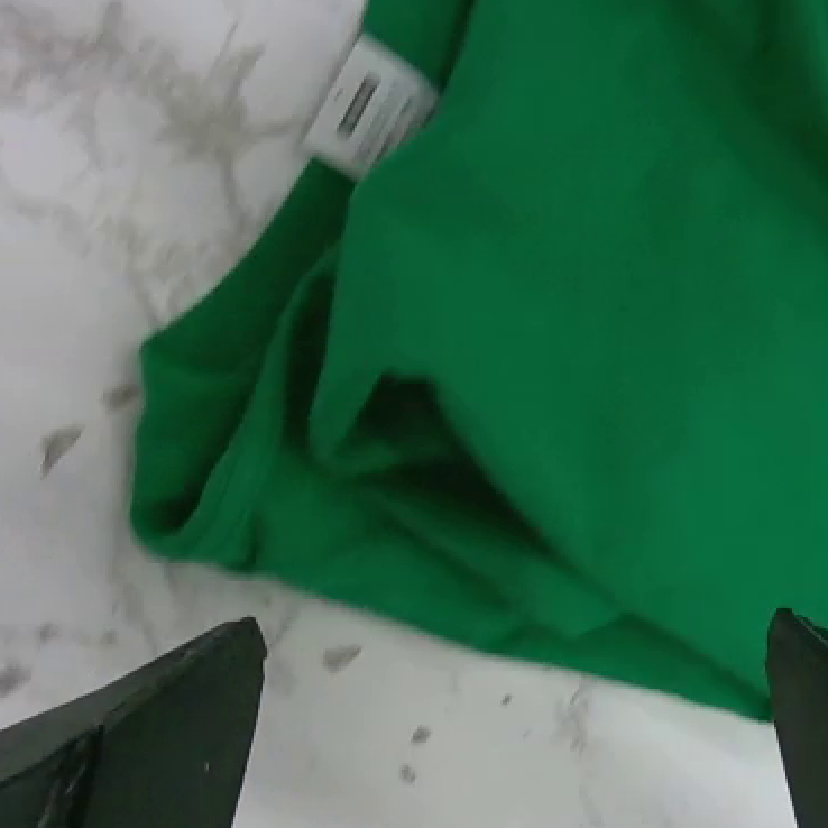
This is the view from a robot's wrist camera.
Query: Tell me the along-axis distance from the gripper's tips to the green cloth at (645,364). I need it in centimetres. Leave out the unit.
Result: 9.7
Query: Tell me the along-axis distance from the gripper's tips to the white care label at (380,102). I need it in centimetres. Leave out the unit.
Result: 15.1
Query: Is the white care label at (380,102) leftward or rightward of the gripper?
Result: left
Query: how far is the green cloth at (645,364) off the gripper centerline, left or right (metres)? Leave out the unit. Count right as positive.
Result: +0.034
